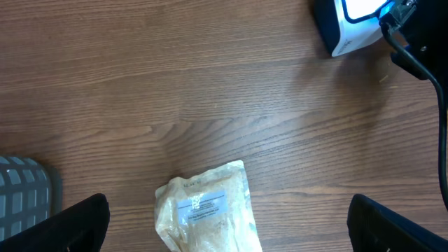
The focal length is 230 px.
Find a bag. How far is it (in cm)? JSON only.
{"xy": [204, 215], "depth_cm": 32.7}
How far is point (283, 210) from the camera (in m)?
0.352
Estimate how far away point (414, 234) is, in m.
0.061
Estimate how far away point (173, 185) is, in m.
0.349
